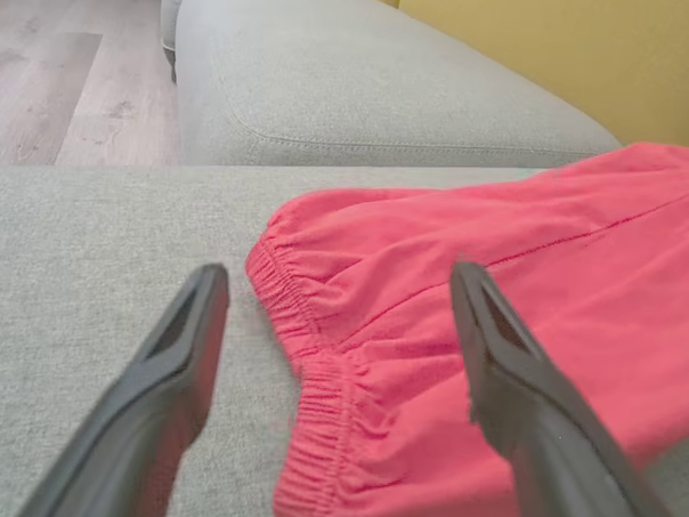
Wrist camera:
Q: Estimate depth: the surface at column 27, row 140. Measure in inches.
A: Roughly 48 in.
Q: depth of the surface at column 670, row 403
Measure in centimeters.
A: Its depth is about 18 cm.
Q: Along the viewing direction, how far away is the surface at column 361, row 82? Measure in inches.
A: 27 in or so.
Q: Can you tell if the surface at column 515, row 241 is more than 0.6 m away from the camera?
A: No.
